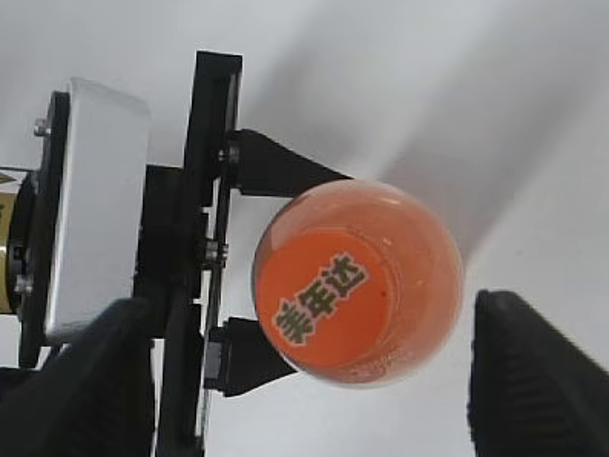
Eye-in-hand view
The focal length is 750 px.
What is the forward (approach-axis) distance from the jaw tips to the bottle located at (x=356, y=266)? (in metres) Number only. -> 0.042
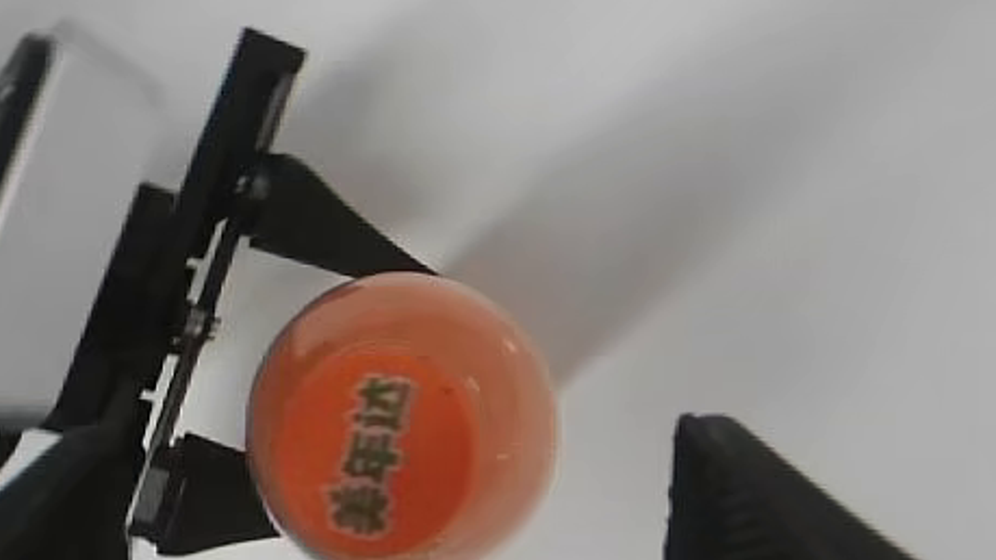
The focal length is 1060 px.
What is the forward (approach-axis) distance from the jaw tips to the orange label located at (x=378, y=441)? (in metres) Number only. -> 0.028
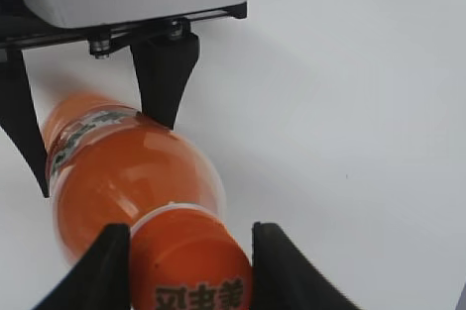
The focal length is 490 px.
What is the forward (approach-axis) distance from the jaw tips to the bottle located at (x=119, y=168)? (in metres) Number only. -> 0.041
